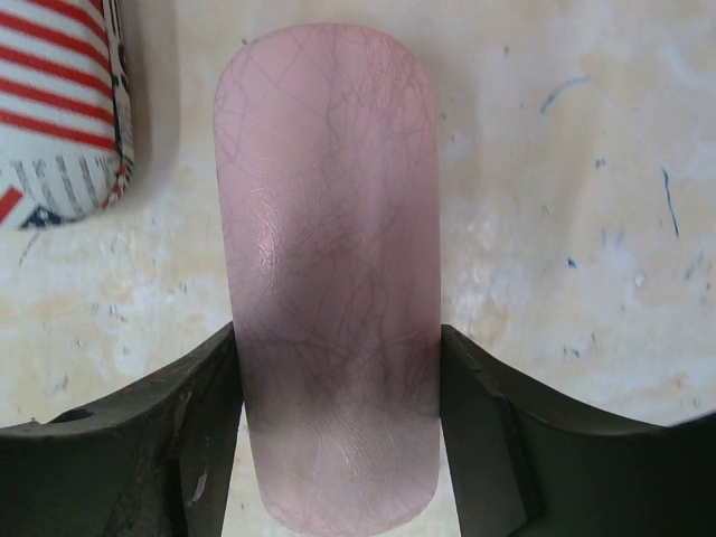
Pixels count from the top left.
* **pixel (201, 201) depth (from camera):** 6.0 inches
* **lens-to-pixel (451, 144) distance:** 5.8 inches
* **nearer the camera, pixel (575, 85) or pixel (52, 125):** pixel (52, 125)
